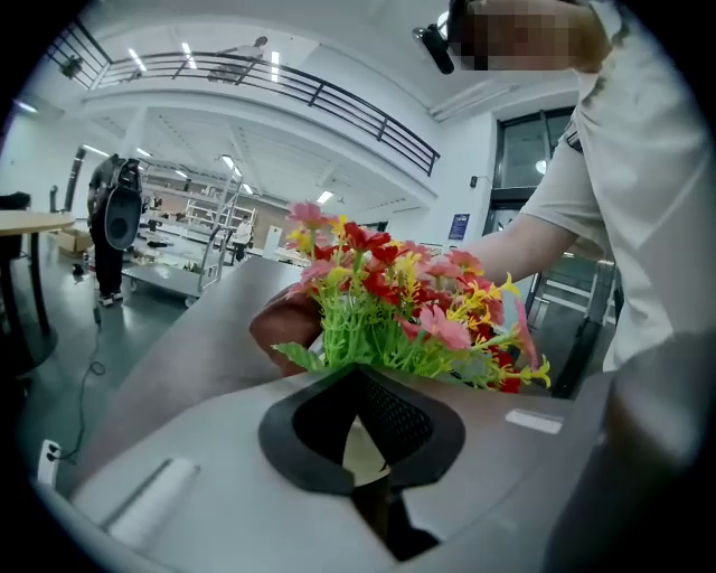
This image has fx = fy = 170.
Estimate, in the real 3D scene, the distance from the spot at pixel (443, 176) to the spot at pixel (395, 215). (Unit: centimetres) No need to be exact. approximately 152 centimetres
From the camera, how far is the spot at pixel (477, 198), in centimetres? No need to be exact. approximately 220 centimetres
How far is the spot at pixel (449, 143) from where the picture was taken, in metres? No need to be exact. approximately 2.78 metres
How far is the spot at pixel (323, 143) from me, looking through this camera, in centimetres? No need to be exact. approximately 204 centimetres
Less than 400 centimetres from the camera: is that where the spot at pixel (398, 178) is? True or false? true
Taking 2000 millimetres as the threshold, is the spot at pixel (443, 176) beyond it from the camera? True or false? true
